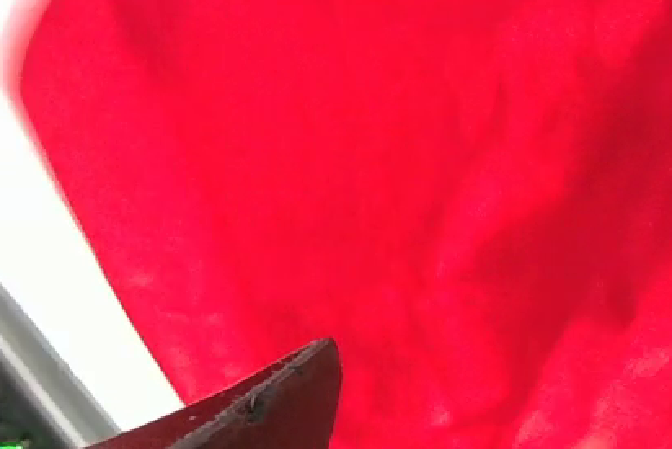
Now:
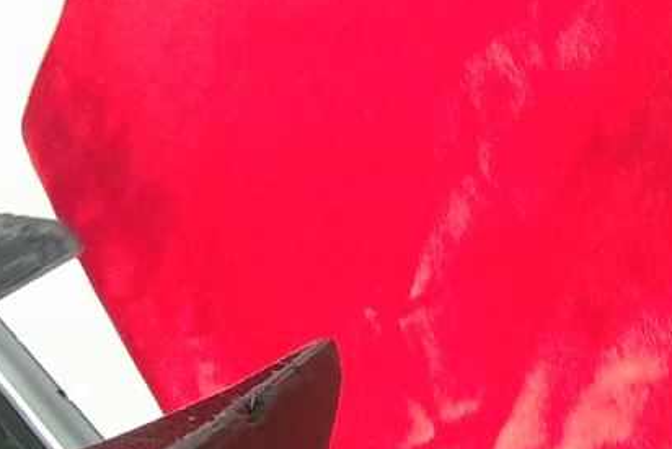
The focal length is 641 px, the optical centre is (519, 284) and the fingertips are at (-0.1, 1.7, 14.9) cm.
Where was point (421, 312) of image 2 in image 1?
[440, 300]
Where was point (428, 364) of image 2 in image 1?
[446, 352]
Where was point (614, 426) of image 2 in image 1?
[643, 416]
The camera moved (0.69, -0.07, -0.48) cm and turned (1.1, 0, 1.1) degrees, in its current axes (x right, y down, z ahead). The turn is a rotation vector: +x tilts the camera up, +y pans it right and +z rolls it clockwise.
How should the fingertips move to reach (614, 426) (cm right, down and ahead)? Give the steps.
Same point in image 1: (643, 416)
Lens distortion: small
Corrected for the turn = (643, 416) rotated by (-1.1, 0, -1.1) degrees = (646, 426)
Disparity in x = 646 - 614 = 32 px
Pixels from centre = 646 - 519 = 127 px
Depth = (focal length × move right - pixels from centre × move ahead) / disparity = (641 × 0.69 - 127 × (-0.48)) / 32 = (442.29 - (-60.96)) / 32 = 503.25 / 32 = 15.7 cm
Right of the camera = (x - centre x) × depth / focal length = (614 - 519) × 15.7 / 641 = 2.3 cm
Down from the camera = (y - centre y) × depth / focal length = (426 - 284) × 15.7 / 641 = 3.5 cm
From the fingertips = (right, down, depth) - fingertips = (2.3, 3.5, 15.7) - (-0.1, 1.7, 14.9) = (2.4, 1.8, 0.8) cm
Is that point where the fingertips would close? maybe
